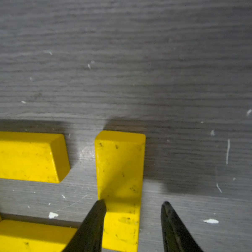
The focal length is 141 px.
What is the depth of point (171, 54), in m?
0.073
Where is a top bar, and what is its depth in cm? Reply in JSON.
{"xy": [6, 155], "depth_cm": 9.3}
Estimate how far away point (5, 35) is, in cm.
8.0
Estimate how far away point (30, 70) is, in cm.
8.5
